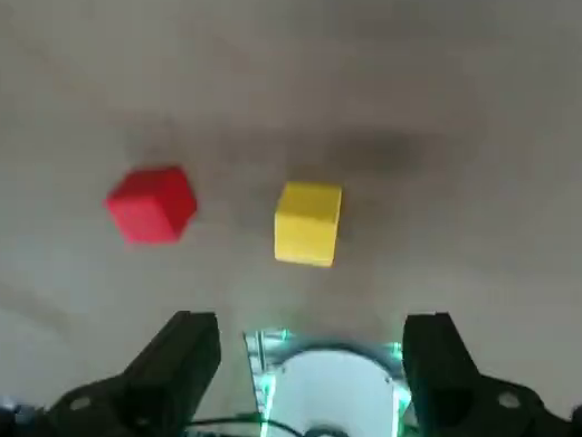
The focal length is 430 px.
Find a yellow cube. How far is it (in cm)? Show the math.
Pixel: (306, 224)
Edge pixels: (300, 263), (312, 183)
Apparent size = √((312 - 300)² + (263 - 183)²) = 81 px
Real size ≈ 6.9 cm
Distance = focal length × real size / apparent size = 430 × 6.9 / 81 = 36.6 cm
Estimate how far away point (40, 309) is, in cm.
52.4
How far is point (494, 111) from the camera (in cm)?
32.3
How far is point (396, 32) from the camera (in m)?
0.298
